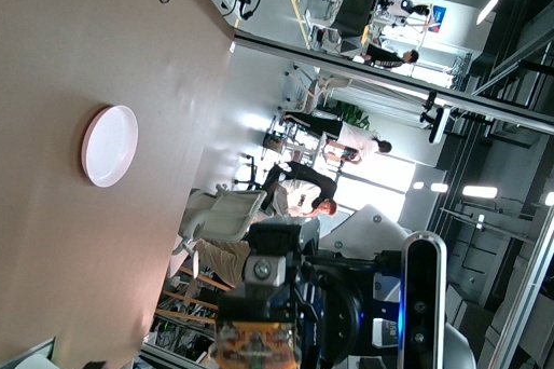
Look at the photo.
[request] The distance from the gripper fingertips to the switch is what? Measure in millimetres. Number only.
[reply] 59
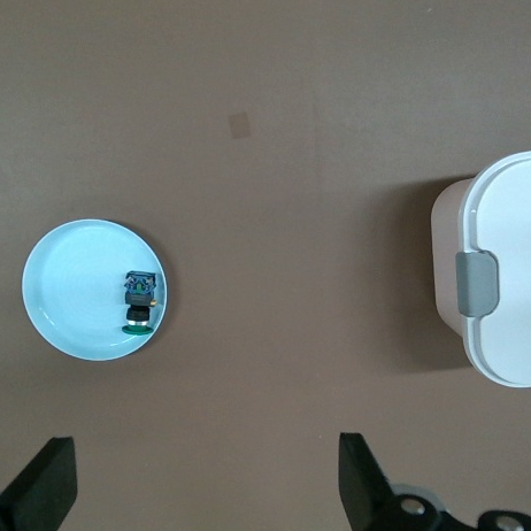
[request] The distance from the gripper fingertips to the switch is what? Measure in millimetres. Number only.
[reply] 408
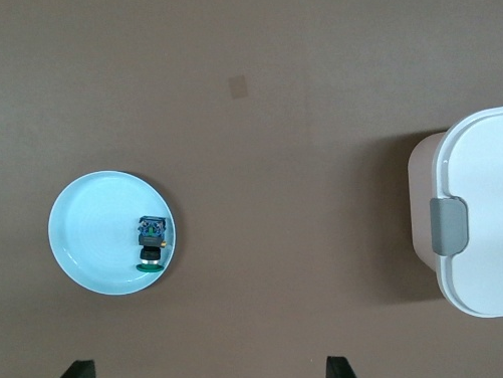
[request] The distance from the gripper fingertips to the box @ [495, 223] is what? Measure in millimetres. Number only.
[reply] 394
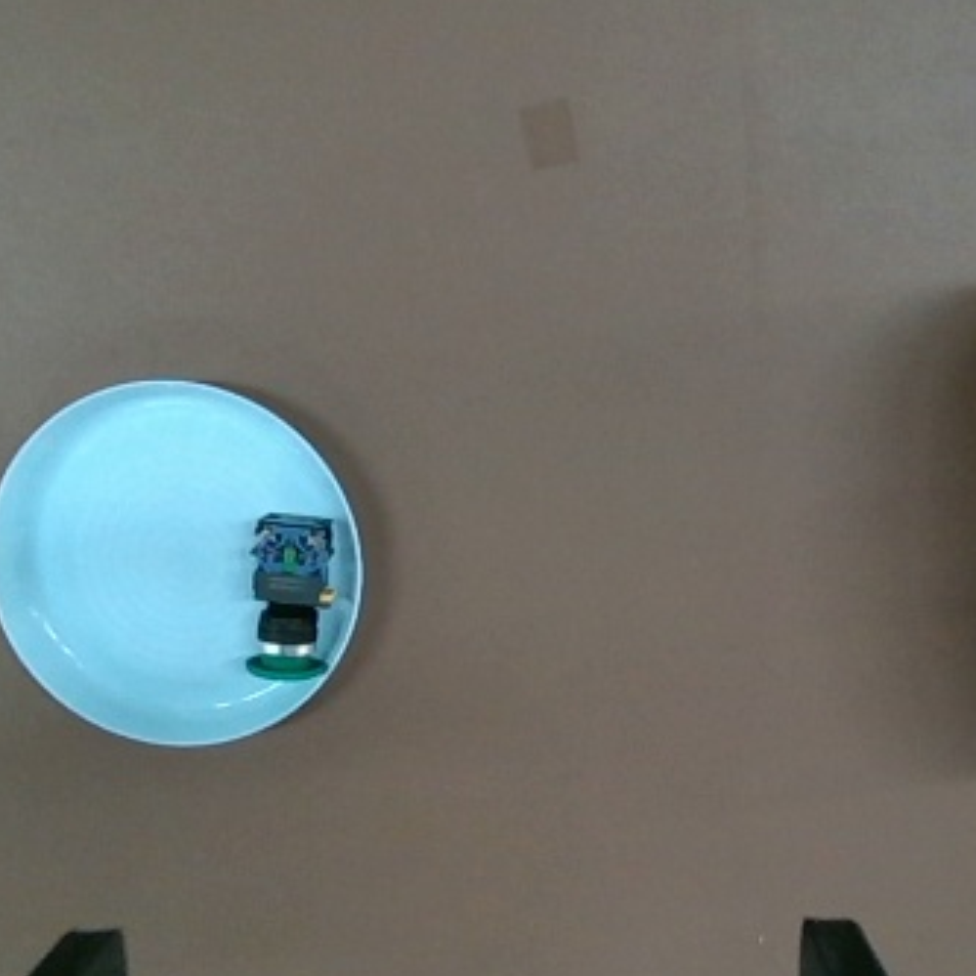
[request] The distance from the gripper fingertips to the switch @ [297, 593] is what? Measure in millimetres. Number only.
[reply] 396
